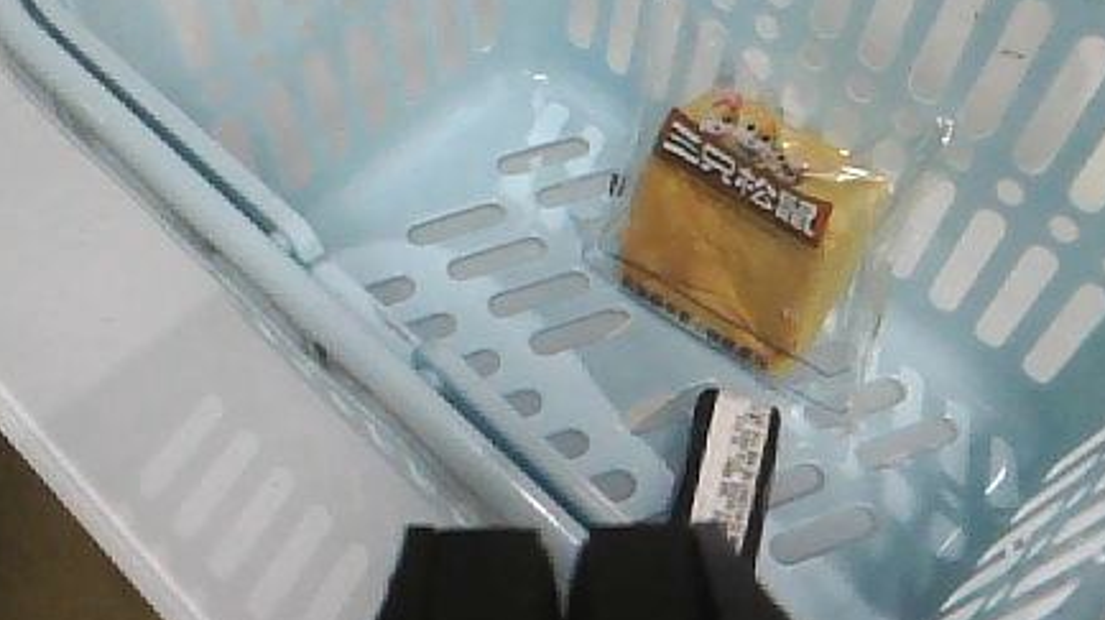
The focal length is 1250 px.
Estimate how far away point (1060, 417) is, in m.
0.416
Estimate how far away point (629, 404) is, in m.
0.440
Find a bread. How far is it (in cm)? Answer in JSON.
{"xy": [751, 233], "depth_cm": 40.6}
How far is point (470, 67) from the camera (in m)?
0.493
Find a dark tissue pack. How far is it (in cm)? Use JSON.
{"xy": [733, 455], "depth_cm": 37.1}
